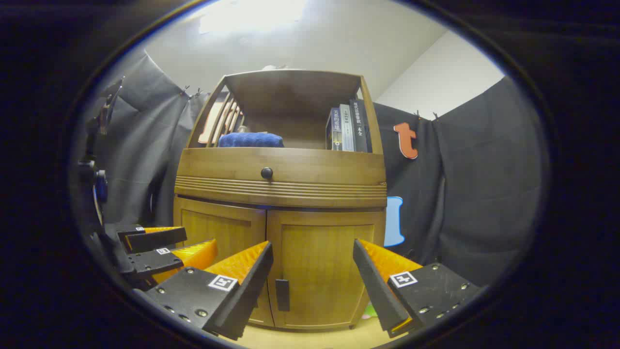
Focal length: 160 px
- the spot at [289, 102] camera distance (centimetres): 71.0
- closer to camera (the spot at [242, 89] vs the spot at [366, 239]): spot at [366, 239]
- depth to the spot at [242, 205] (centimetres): 32.4
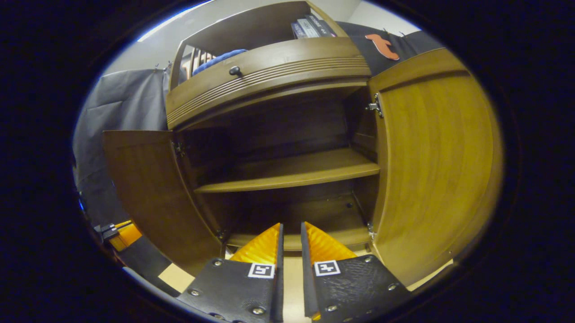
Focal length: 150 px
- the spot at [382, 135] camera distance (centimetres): 23.2
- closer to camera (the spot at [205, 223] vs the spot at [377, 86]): spot at [377, 86]
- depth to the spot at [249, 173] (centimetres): 44.8
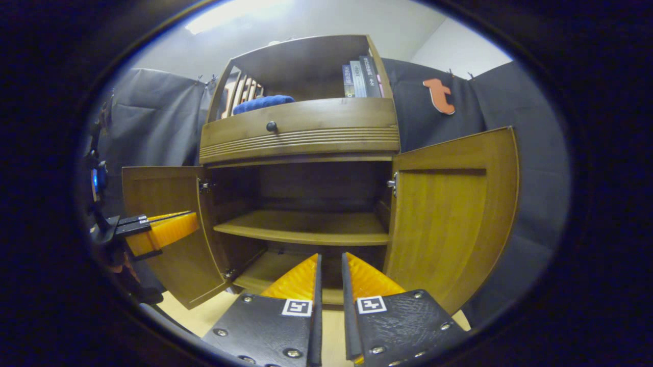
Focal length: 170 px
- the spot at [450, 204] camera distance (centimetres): 14.2
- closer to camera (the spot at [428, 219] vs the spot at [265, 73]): spot at [428, 219]
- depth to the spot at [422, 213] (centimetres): 20.5
